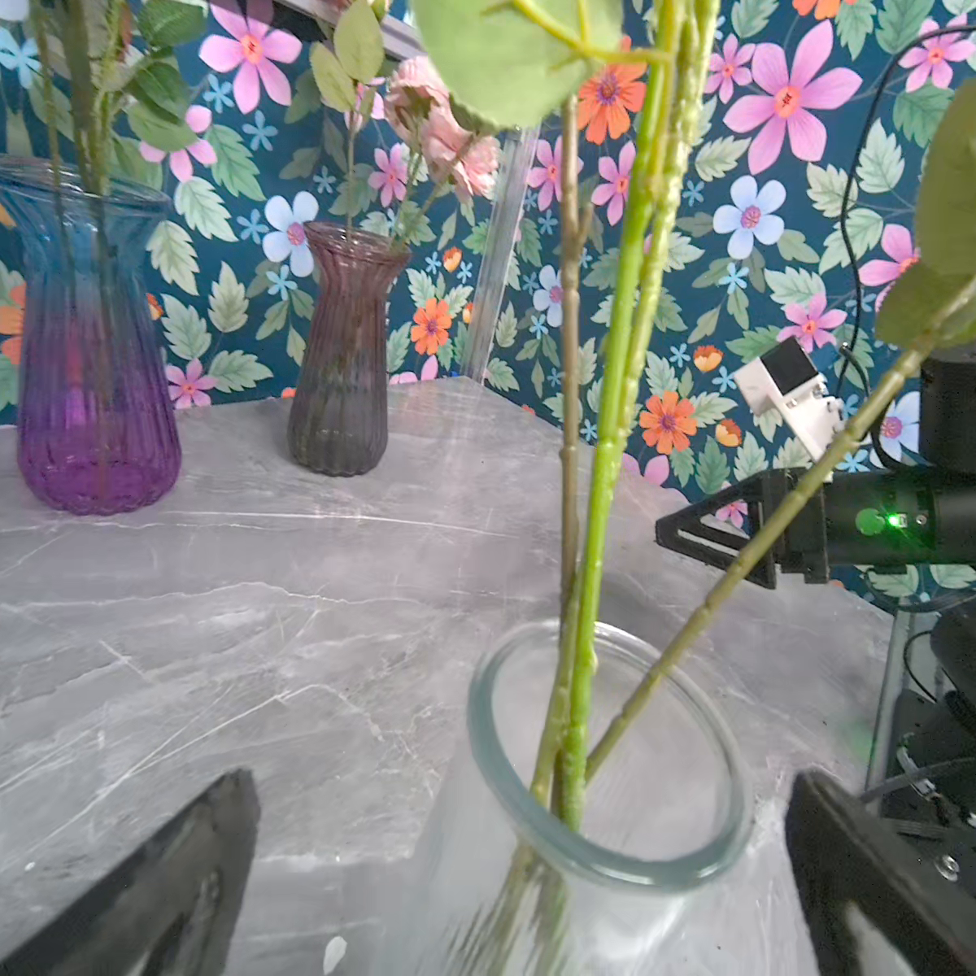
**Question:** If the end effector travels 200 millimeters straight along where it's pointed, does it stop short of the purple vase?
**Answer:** Yes.

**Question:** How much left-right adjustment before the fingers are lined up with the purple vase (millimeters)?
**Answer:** left: 299

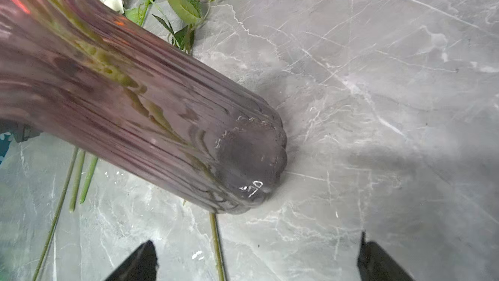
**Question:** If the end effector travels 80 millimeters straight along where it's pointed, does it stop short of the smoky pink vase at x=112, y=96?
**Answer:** No.

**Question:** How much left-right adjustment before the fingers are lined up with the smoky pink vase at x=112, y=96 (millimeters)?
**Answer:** left: 65

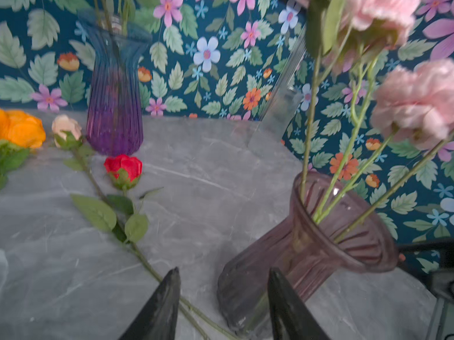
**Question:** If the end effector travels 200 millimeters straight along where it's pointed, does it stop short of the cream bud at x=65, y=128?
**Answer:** Yes.

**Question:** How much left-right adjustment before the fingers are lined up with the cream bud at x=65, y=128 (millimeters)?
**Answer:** left: 296

